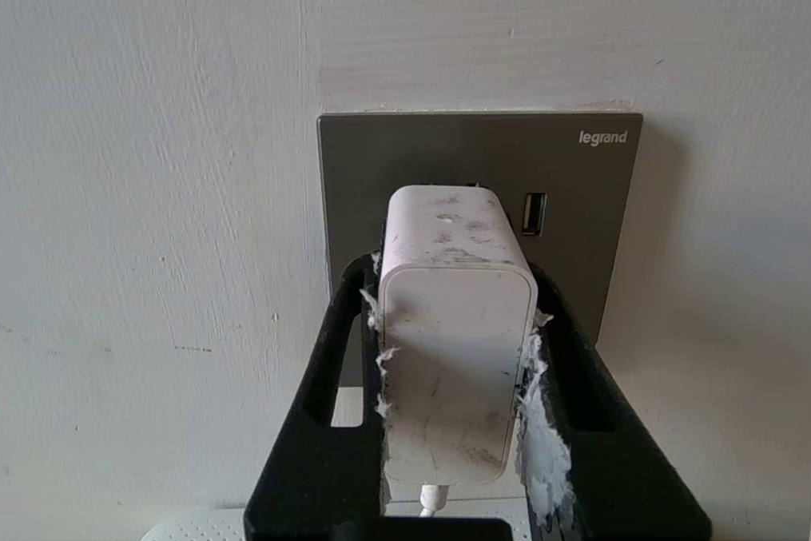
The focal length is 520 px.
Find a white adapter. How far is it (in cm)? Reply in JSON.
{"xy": [457, 290], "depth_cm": 9.5}
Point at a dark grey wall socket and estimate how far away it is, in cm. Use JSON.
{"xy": [549, 158], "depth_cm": 14.1}
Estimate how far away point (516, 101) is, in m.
0.141
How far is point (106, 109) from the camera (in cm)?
14.2
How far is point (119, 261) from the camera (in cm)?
16.2
